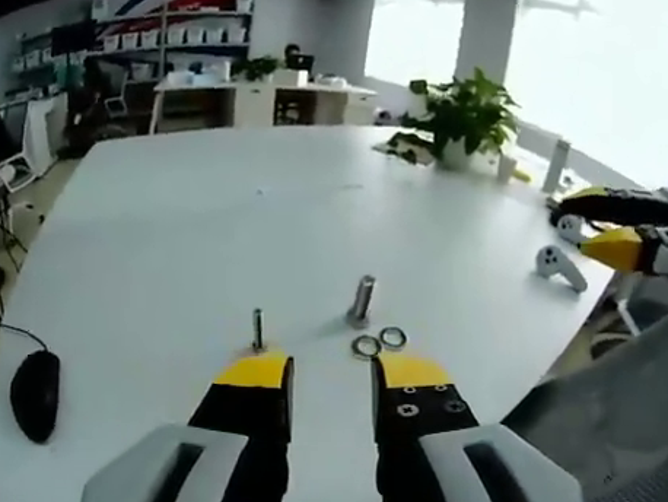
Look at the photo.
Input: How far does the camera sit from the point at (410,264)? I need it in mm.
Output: 489 mm.
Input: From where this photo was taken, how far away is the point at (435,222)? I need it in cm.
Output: 62.6 cm.
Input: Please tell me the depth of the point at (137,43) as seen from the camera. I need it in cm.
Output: 329.0 cm.
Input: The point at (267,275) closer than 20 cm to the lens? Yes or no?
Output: No.
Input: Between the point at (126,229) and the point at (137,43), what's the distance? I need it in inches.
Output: 198.9 in.
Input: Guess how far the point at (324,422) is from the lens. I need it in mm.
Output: 260 mm.
